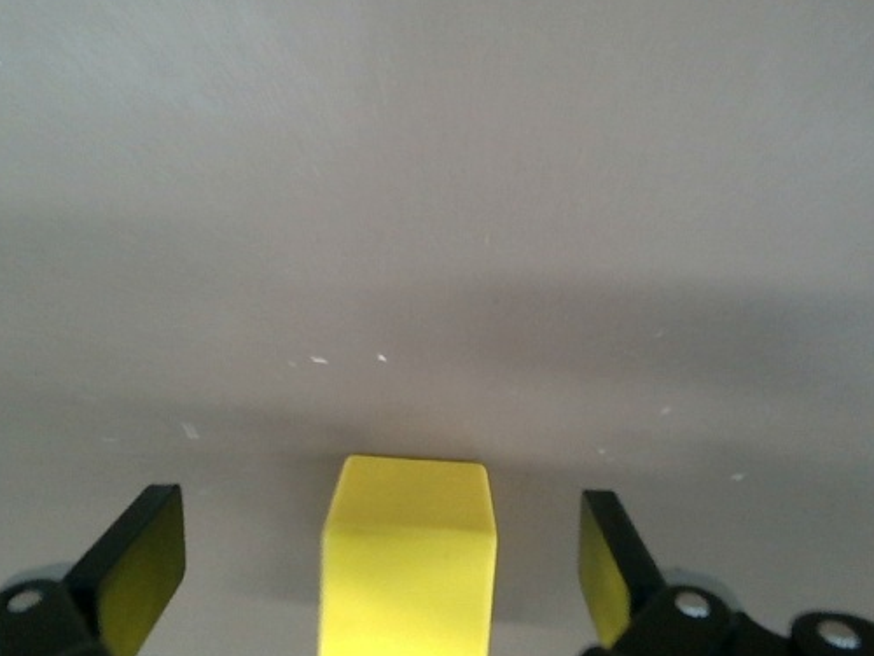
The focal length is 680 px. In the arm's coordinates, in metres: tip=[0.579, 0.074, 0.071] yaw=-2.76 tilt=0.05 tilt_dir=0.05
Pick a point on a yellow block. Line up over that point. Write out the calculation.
Yellow block: at (411, 537)
Spot straight below the gripper: (409, 410)
Offset right in the image: about 0.004 m
Offset up in the image: about -0.023 m
Image right, in the arm's axes = (cos(yaw), sin(yaw)) = (cos(-2.76), sin(-2.76)) = (-0.928, -0.372)
Image up, in the arm's axes = (-sin(yaw), cos(yaw)) = (0.372, -0.928)
Move = offset right * image right + offset up * image up = 0.004 * (-0.928, -0.372) + (-0.023) * (0.372, -0.928) = (-0.012, 0.020) m
New position = tip + move = (0.579, 0.074) + (-0.012, 0.020) = (0.567, 0.094) m
Distance to move = sqrt((-0.012)^2 + 0.020^2) = 0.023 m
Lined up to begin with (within 0.02 m)? 0.023 >= 0.02, so no
